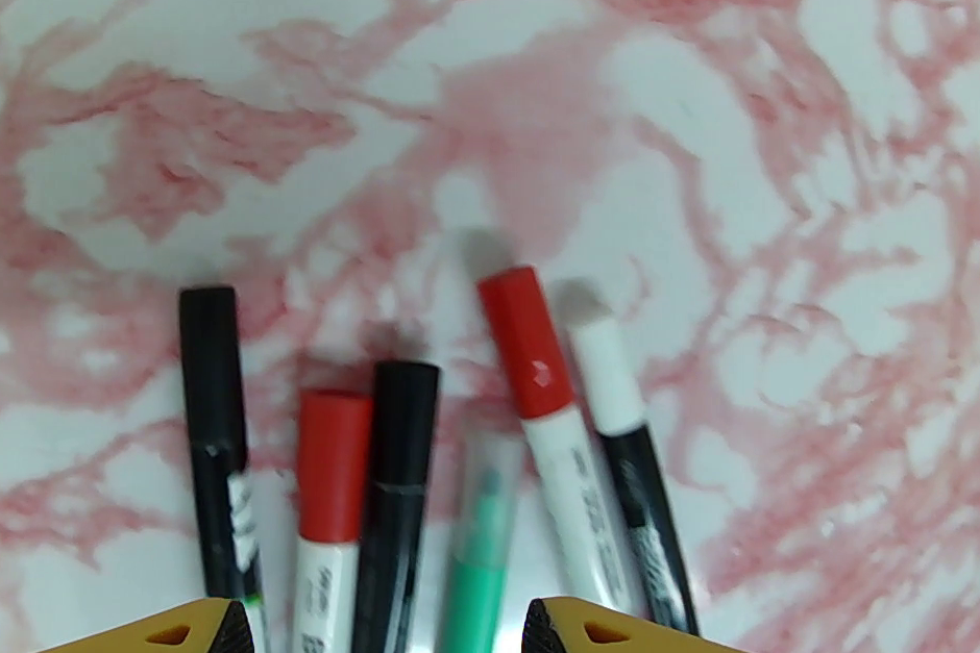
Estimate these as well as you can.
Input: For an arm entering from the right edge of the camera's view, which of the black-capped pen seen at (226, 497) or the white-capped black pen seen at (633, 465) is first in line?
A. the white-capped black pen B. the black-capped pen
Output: A
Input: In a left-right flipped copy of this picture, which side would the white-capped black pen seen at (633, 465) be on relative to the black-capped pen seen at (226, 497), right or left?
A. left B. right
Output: A
